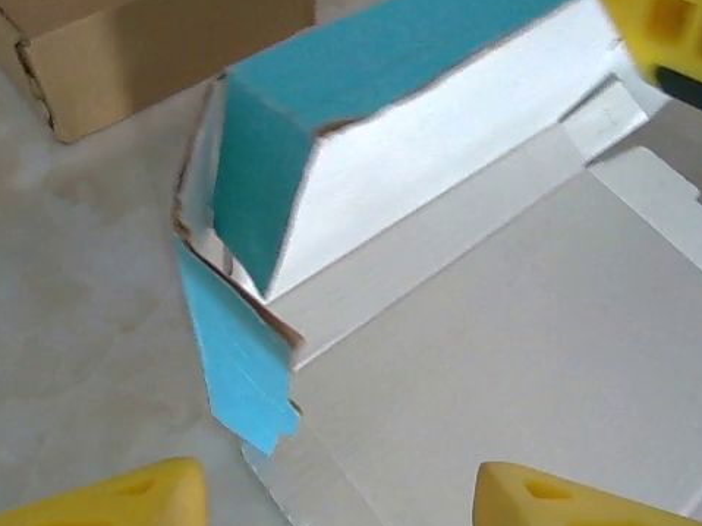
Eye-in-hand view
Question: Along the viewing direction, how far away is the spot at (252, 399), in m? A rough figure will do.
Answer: 0.14 meters

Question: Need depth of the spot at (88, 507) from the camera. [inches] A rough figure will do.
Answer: 3 inches

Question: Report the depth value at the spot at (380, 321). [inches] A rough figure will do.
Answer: 9 inches

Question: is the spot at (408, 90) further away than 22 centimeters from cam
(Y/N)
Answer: N

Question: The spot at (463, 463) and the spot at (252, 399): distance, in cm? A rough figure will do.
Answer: 10 centimeters

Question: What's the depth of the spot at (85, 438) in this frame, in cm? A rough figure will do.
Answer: 19 centimeters

